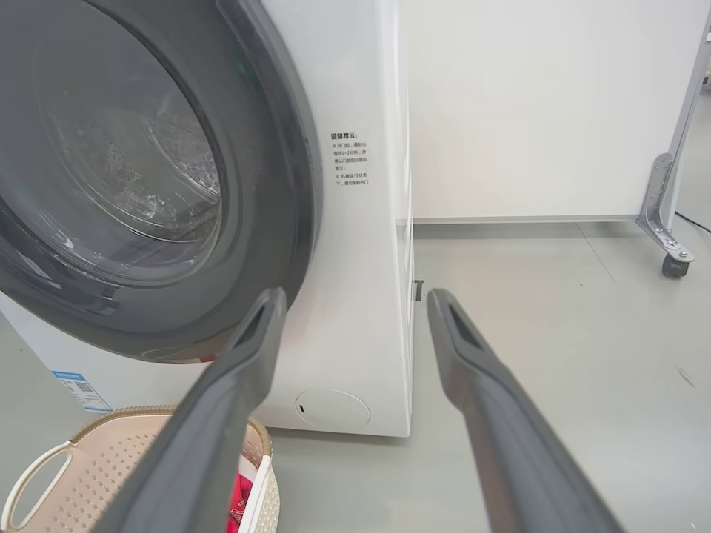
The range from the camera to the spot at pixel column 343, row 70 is 28.5cm.
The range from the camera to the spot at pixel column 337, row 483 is 50.8cm.
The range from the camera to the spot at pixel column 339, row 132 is 30.8cm.
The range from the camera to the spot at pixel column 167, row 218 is 41.7cm.
